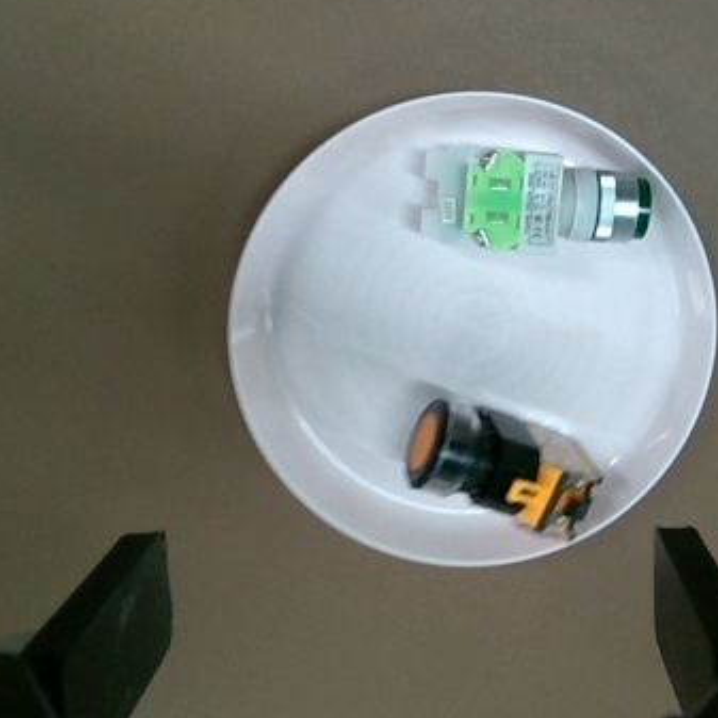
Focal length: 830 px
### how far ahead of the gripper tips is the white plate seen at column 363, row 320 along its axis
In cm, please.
16.4 cm

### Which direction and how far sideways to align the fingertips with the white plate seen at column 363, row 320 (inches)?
1.1 in to the left

